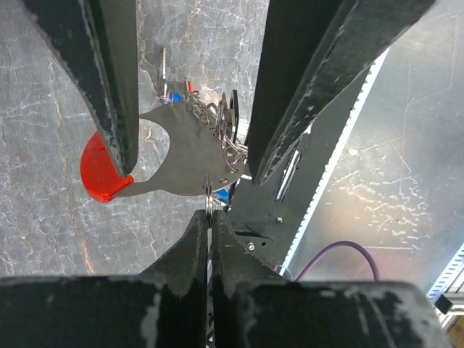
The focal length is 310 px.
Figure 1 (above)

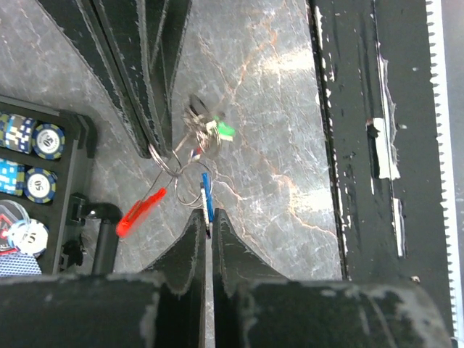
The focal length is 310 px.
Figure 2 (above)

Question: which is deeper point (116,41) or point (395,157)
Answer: point (395,157)

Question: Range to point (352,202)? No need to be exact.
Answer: about 380 mm

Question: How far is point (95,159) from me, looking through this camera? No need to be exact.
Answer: about 390 mm

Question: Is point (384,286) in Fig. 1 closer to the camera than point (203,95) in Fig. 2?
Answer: yes

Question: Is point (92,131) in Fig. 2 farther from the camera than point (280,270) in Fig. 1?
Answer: no

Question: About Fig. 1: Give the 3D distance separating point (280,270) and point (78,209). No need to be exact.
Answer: about 307 mm

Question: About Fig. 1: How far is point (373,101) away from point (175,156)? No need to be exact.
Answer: about 321 mm

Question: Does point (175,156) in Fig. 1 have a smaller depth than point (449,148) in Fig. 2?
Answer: yes

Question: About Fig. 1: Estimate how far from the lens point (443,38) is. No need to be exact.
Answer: about 382 mm

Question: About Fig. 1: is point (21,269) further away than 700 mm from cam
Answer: no

